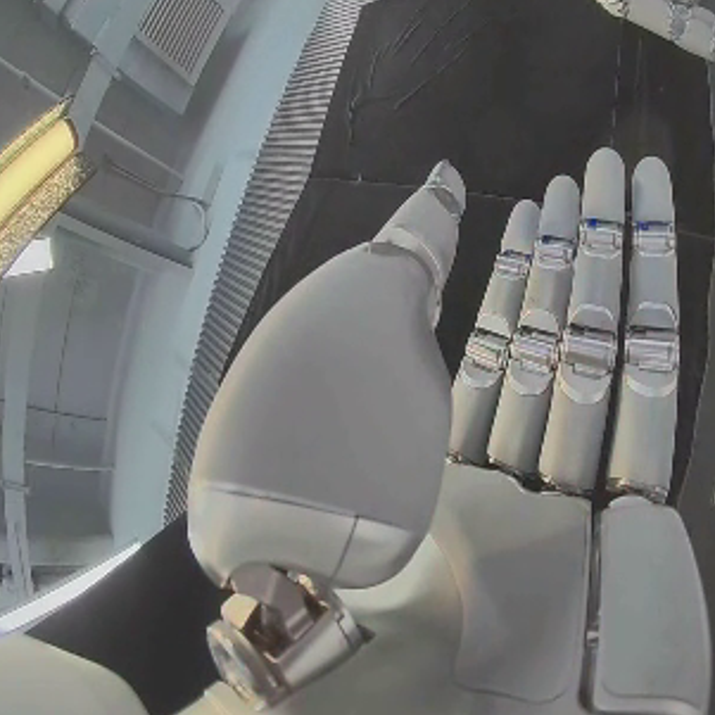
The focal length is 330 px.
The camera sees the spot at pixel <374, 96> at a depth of 0.99 meters.
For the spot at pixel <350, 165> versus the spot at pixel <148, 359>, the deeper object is the spot at pixel <148, 359>.
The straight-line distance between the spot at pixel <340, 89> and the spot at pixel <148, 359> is 1.87 meters.
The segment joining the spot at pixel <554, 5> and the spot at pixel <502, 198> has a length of 0.57 meters.
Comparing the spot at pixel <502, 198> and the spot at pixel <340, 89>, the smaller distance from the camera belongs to the spot at pixel <502, 198>.
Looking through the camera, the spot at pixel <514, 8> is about 0.66 meters away.
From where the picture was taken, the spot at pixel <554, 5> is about 0.58 meters away.
